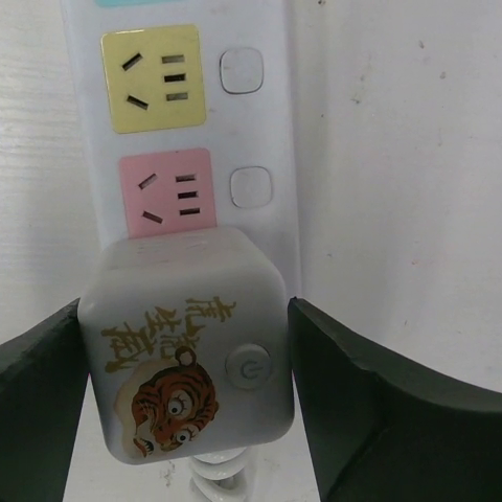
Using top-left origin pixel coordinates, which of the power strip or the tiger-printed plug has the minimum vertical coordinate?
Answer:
The power strip.
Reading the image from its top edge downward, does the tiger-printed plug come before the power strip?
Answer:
No.
